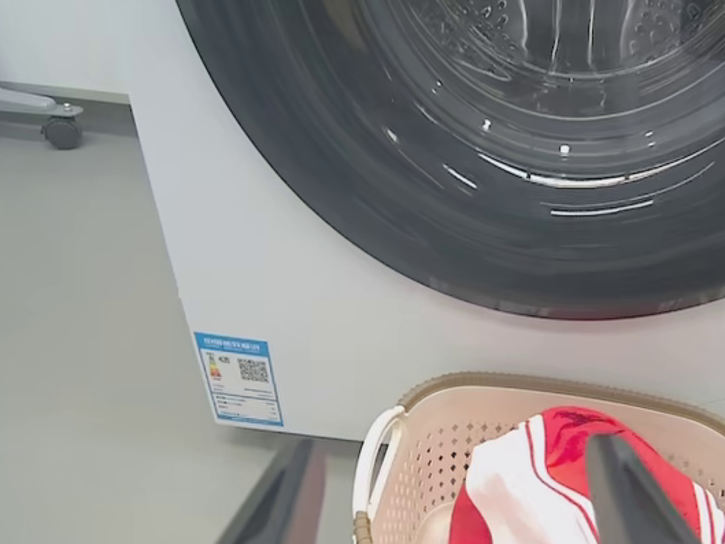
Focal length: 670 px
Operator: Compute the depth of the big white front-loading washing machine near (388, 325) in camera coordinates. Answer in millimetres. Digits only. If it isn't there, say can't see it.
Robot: 546
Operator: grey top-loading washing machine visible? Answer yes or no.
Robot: no
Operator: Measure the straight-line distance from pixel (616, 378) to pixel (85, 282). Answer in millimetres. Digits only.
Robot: 567
